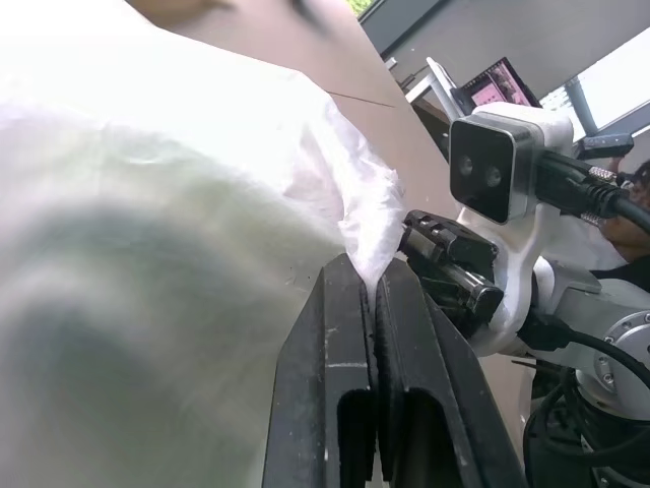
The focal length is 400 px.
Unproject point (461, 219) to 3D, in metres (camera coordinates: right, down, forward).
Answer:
(0.064, -0.012, 0.190)

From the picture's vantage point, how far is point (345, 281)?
0.08 meters

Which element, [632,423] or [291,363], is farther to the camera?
[632,423]

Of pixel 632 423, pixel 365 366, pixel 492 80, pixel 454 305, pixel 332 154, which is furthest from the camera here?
pixel 492 80

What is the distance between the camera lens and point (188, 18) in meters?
0.30

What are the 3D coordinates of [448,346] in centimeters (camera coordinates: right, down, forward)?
(2.0, 1.7, 6.7)

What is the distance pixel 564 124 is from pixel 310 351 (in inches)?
5.71

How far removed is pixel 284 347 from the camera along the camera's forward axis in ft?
0.22

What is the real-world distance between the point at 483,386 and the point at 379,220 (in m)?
0.04

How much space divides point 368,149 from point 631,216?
0.286ft

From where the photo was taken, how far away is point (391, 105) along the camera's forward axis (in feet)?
1.99

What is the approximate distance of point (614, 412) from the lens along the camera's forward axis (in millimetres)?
233

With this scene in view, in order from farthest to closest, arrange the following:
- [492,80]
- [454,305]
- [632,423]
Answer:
[492,80], [632,423], [454,305]

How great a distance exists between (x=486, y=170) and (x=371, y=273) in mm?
106

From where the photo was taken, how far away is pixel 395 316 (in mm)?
69

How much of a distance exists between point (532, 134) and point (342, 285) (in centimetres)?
11.7

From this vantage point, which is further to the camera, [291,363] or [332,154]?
[332,154]

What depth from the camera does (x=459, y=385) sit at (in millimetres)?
60

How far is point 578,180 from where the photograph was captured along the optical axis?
0.14 m

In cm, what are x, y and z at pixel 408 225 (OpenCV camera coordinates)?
(3.6, -0.8, 17.7)

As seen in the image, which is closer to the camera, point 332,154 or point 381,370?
point 381,370

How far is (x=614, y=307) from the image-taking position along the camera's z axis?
21.0 centimetres
